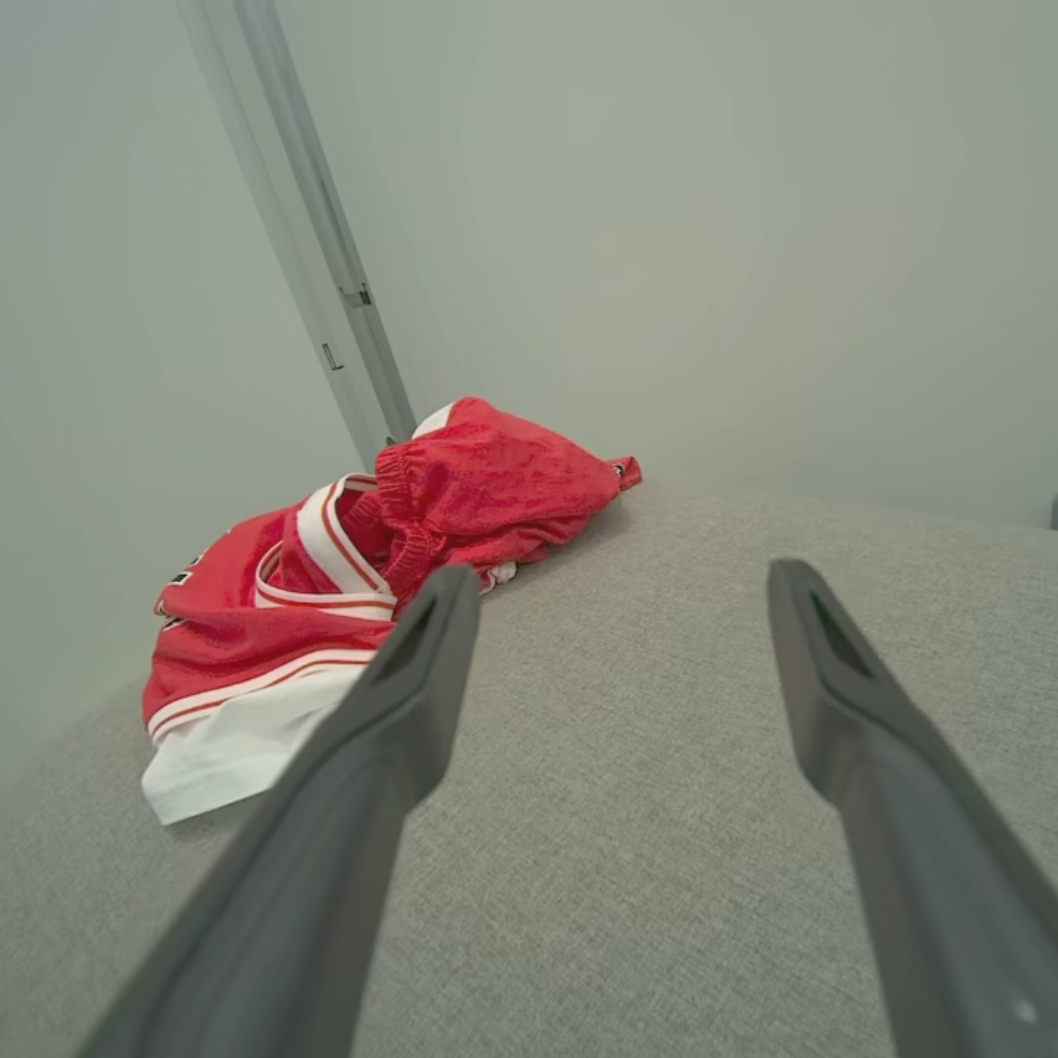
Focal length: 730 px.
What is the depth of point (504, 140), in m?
0.888
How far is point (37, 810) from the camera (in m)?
0.385
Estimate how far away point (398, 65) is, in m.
0.941
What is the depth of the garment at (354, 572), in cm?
40.5
